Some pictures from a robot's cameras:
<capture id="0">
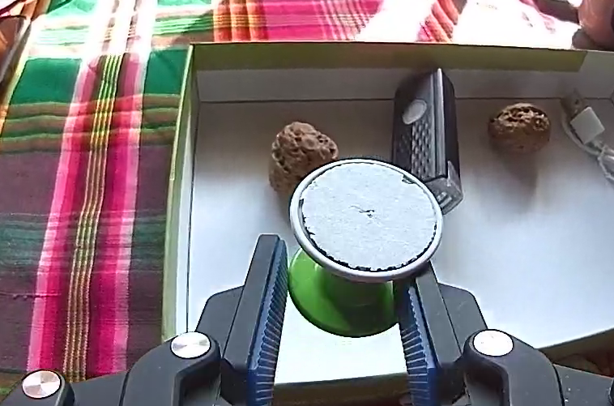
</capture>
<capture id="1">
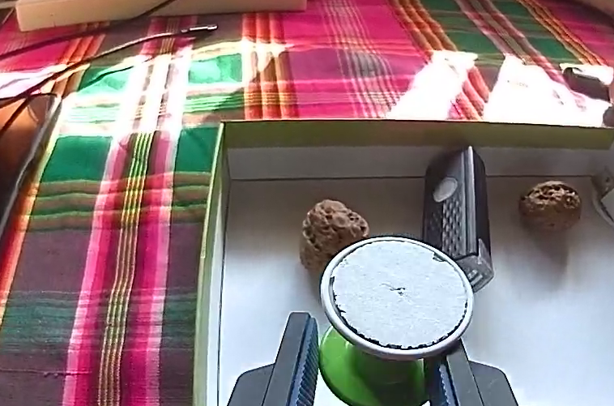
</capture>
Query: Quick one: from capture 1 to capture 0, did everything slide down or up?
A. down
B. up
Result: B.
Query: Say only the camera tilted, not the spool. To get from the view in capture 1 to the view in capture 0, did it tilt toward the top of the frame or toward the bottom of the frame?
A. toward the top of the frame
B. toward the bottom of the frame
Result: B.
